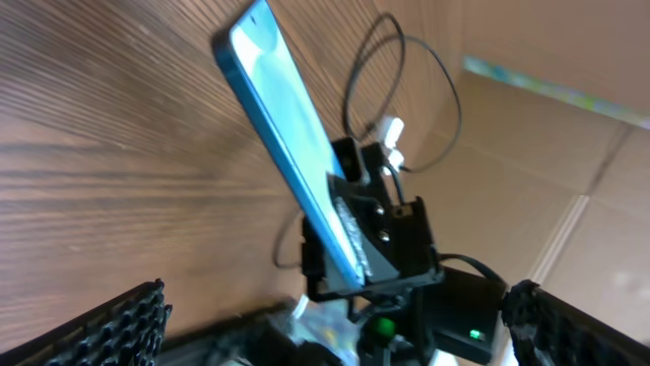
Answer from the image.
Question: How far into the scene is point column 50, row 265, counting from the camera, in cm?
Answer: 23.1 centimetres.

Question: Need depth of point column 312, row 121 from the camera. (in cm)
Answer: 18.5 centimetres.

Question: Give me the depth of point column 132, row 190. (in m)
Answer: 0.258 metres.

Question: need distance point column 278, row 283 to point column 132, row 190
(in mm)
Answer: 384 millimetres.

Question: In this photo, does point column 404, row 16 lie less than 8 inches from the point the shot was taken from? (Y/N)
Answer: N.

